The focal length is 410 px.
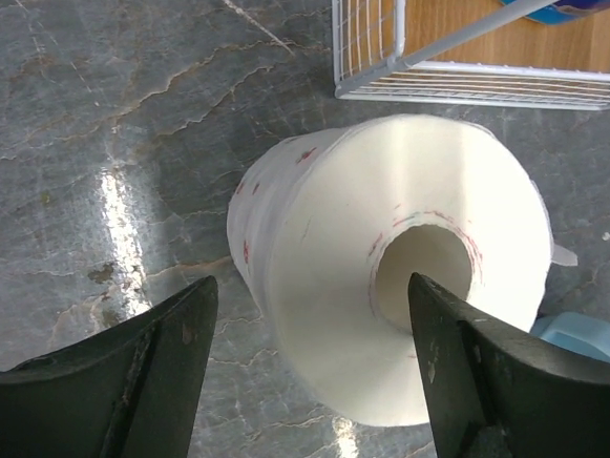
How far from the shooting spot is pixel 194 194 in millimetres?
225

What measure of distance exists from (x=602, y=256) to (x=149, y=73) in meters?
0.34

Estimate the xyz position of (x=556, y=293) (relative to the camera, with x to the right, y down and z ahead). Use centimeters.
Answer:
(19.3, 4.9, 30.6)

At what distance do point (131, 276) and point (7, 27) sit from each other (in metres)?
0.13

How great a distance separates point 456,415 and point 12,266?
0.21 metres

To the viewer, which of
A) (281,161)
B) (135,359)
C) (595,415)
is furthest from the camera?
(281,161)

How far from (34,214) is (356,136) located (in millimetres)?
173

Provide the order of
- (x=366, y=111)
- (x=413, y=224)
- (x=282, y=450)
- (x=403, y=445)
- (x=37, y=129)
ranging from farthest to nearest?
(x=403, y=445) > (x=282, y=450) > (x=366, y=111) > (x=37, y=129) > (x=413, y=224)

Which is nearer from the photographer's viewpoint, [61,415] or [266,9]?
[61,415]

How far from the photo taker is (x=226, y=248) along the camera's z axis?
23.4 centimetres

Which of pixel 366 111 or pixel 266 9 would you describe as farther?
pixel 366 111

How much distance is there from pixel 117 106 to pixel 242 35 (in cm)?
7.4

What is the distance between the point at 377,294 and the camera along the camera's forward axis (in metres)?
0.14

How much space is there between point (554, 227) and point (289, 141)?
0.21 m

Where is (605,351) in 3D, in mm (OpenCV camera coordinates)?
(150, 61, 198)

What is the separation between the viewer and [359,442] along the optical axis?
280 millimetres

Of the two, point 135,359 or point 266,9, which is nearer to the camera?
point 135,359

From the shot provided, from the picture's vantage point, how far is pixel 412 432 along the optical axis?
291mm

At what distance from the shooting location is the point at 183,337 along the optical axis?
4.59 inches

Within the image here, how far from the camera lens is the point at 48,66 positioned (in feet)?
0.65

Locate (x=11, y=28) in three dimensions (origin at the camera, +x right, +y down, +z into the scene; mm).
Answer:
(-135, -92, 192)

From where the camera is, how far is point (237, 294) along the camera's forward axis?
240 millimetres

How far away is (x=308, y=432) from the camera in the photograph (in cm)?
26.8
